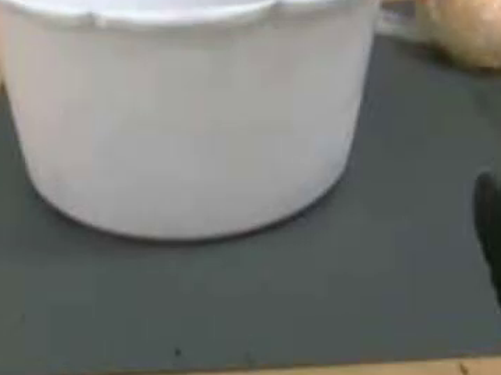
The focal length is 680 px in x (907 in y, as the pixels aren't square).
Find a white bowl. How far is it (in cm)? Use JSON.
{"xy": [184, 39], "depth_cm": 27.3}
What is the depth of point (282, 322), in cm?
28.2
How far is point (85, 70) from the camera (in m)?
0.290
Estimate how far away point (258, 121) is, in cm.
29.7
